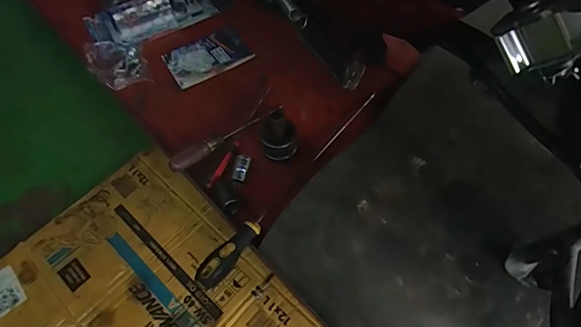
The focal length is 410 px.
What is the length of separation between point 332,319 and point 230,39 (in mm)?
511

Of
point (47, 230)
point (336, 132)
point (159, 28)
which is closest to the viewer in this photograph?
point (336, 132)

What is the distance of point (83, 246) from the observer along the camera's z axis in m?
0.696

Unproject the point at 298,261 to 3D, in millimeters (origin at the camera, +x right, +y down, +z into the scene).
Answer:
(10, 117, 490)

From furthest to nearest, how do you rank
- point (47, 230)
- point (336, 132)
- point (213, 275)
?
1. point (47, 230)
2. point (336, 132)
3. point (213, 275)

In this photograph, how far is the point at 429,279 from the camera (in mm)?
471

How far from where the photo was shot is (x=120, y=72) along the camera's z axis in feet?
2.310

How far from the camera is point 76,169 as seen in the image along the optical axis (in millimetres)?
977

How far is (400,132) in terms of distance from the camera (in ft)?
1.948

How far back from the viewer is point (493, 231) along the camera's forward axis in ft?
1.696

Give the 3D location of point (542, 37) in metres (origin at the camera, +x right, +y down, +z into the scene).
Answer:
(0.114, -0.057, 0.185)

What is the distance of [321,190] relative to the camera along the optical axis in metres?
0.509

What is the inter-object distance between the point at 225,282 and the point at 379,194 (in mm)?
278

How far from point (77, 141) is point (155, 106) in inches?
14.95

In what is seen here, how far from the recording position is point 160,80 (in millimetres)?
699

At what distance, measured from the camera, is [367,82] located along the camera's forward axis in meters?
0.637

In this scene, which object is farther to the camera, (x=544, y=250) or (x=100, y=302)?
(x=100, y=302)

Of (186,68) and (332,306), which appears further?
(186,68)

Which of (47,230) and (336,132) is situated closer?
(336,132)

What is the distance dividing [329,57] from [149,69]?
1.209 ft

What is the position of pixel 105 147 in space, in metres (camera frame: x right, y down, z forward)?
(-0.474, -0.041, 1.049)

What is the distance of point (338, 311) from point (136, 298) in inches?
13.37

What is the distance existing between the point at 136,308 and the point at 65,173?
1.578ft
